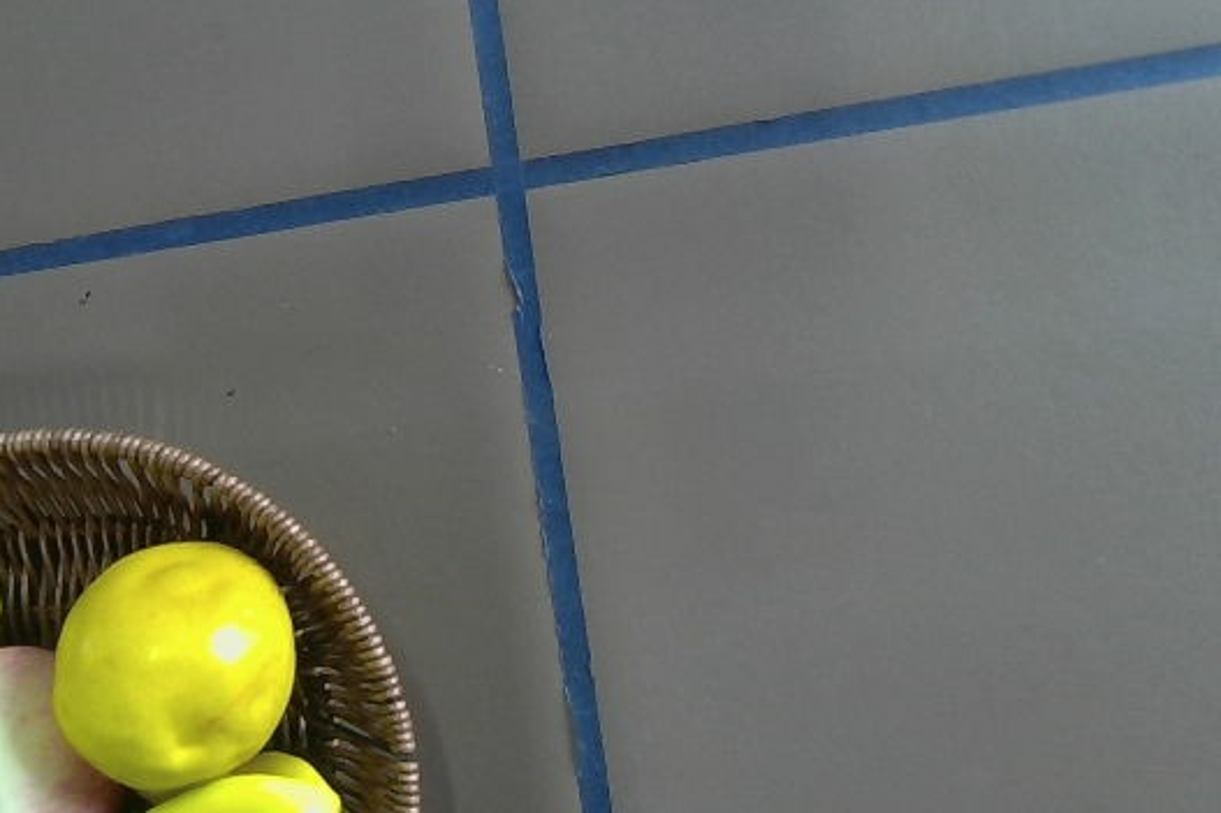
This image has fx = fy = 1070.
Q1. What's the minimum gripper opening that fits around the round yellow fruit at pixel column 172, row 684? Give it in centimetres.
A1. approximately 6.7 cm

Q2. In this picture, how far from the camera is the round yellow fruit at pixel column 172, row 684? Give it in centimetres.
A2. approximately 30.0 cm

